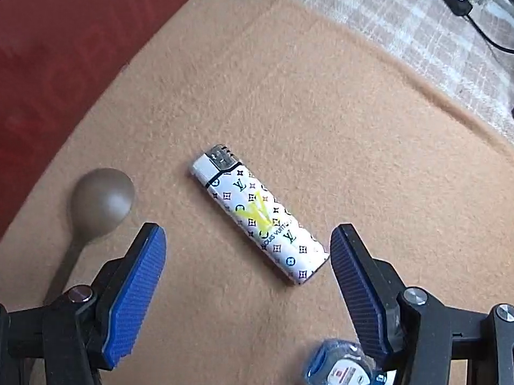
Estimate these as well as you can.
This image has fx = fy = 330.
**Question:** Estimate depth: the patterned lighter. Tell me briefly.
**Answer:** Close to 6.6 inches.

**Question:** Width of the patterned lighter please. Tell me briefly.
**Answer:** Probably around 0.9 inches.

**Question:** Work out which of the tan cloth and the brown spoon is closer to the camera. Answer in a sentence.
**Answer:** The closer one is the brown spoon.

